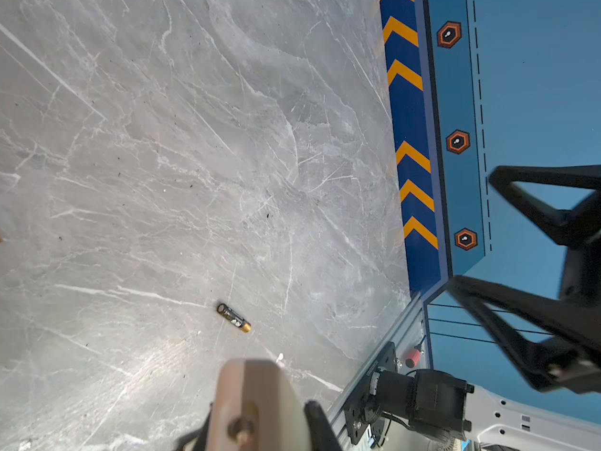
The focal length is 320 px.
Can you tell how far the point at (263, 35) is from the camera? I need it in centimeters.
37.6 centimeters
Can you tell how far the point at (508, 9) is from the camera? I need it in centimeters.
64.0 centimeters
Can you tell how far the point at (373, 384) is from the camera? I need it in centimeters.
55.6 centimeters
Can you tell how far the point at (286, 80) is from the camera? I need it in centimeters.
40.8 centimeters
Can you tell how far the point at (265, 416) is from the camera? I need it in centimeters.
6.4 centimeters
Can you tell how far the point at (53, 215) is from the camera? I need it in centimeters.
19.2 centimeters
